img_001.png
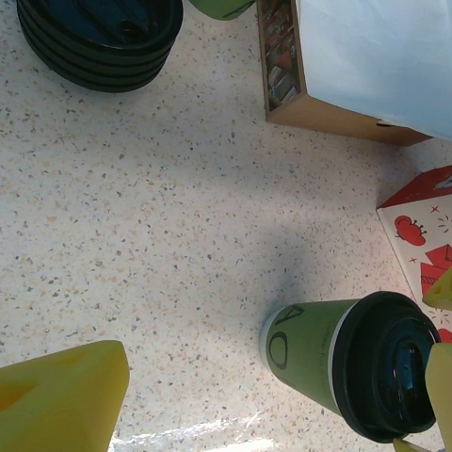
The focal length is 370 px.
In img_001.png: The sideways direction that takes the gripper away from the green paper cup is left.
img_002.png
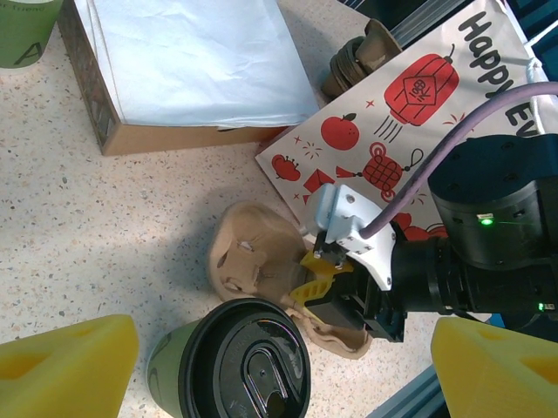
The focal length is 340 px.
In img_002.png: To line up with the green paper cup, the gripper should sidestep left.
